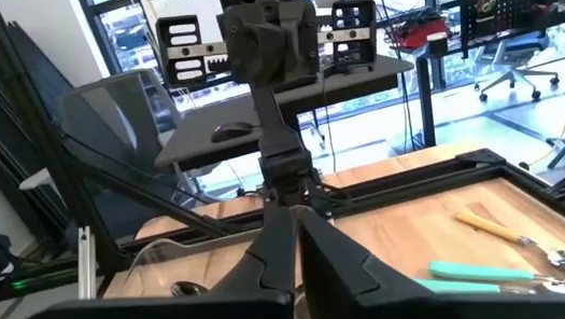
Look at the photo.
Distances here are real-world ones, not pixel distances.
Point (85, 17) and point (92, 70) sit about 1.5 feet from each other.
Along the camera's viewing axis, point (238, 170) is 8.7 feet out.
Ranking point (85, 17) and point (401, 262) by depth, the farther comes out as point (85, 17).
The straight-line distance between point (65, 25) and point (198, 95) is 4.1 feet.
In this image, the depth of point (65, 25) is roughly 9.3 feet.
